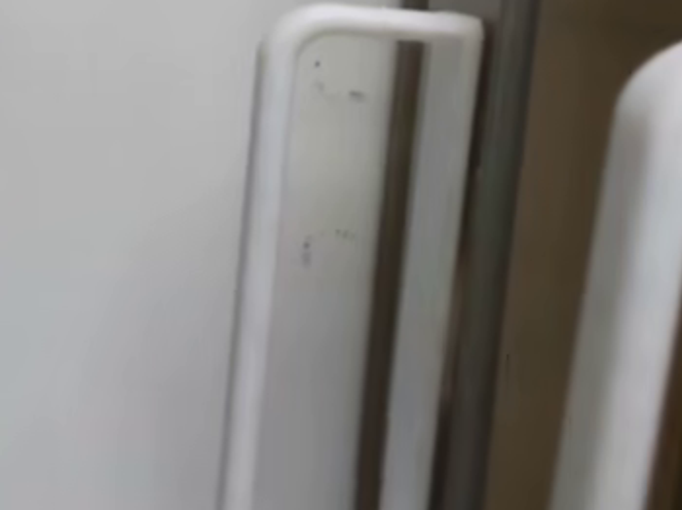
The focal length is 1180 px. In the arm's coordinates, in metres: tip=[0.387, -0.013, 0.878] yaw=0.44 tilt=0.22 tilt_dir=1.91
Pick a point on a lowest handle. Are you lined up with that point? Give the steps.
Lowest handle: pixel (340, 292)
Where the gripper would land: (235, 150)
Gap right in the picture ≈ 0.024 m
Gap up in the picture ≈ -0.033 m
Picture right, in the arm's axes = (cos(yaw), sin(yaw)) = (cos(0.44), sin(0.44)) = (0.905, 0.426)
Picture up, in the arm's axes = (-sin(yaw), cos(yaw)) = (-0.426, 0.905)
Move = gap right × picture right + gap up × picture up = 0.024 × (0.905, 0.426) + (-0.033) × (-0.426, 0.905) = (0.036, -0.020) m
Target = tip + move = (0.387, -0.013) + (0.036, -0.020) = (0.423, -0.033) m
Length of the move = √(0.036² + (-0.020)²) = 0.041 m
Lined up (within 0.02 m)? 0.041 ≥ 0.02, so no
